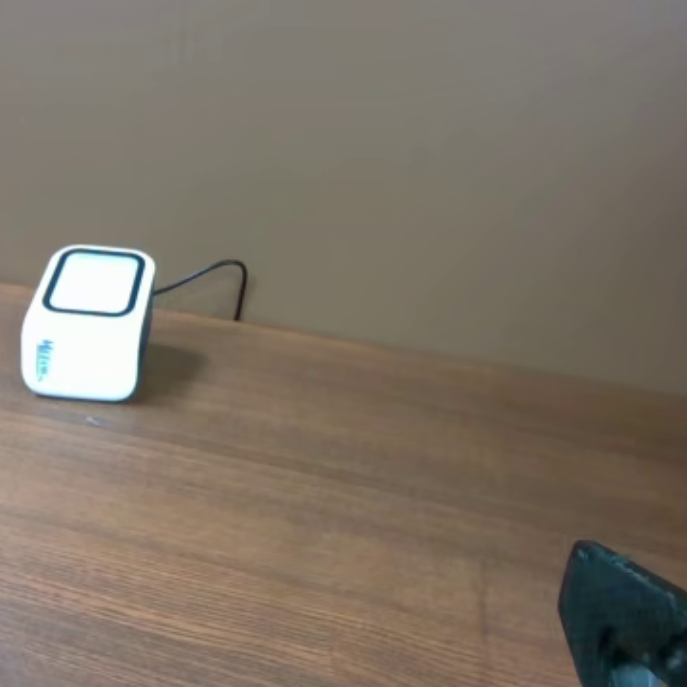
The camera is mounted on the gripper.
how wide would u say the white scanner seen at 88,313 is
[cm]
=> 9.2
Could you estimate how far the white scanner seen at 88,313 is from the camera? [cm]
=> 47.6
